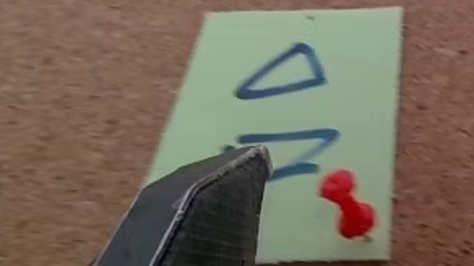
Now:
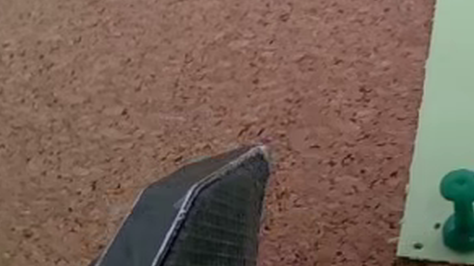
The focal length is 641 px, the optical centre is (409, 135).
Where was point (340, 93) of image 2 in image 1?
[89, 126]
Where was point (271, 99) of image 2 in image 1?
[24, 138]
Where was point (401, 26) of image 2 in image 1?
[155, 61]
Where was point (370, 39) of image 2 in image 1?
[125, 75]
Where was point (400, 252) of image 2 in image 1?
hidden
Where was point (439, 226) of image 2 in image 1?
hidden
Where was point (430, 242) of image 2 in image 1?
hidden
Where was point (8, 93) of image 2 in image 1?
out of view
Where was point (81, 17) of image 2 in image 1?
out of view
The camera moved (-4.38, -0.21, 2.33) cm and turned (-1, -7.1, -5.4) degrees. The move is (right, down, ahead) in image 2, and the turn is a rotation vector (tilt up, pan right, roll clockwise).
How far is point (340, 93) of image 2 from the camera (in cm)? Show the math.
Match in image 1: (89, 126)
Lens distortion: small
With the camera's turn undone = (89, 126) rotated by (1, 7.1, 5.4) degrees = (185, 91)
Parallax in x = 185 - 340 = -155 px
Pixels from centre = 185 - 409 = -224 px
Depth = (focal length * move right - pixels from centre * move ahead) / parallax = (641 * (-4.38) - (-224) * 2.33) / (-155) = (-2807.58 - (-521.92)) / (-155) = -2285.66 / (-155) = 14.7 cm
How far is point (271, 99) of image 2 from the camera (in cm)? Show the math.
Match in image 1: (24, 138)
Lens distortion: small
With the camera's turn undone = (24, 138) rotated by (1, 7.1, 5.4) degrees = (127, 97)
Parallax in x = 127 - 271 = -144 px
Pixels from centre = 127 - 409 = -282 px
Depth = (focal length * move right - pixels from centre * move ahead) / parallax = (641 * (-4.38) - (-282) * 2.33) / (-144) = (-2807.58 - (-657.06)) / (-144) = -2150.52 / (-144) = 14.9 cm
